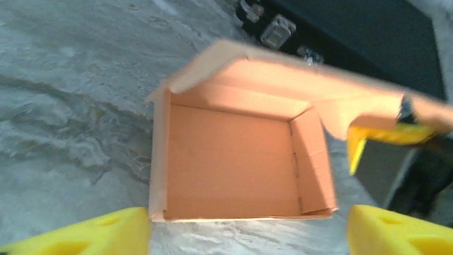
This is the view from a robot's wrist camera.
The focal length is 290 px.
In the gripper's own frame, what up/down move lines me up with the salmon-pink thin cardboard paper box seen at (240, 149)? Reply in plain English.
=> The gripper should go 0.076 m down.
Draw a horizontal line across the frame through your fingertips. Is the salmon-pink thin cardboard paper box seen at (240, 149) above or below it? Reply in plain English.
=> In the frame, the salmon-pink thin cardboard paper box seen at (240, 149) is above the fingertips.
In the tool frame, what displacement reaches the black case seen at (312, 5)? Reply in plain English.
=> It's 0.075 m right, 0.038 m up and 0.284 m forward in the gripper's frame.
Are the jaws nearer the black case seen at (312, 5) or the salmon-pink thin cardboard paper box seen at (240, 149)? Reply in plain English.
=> The answer is the salmon-pink thin cardboard paper box.
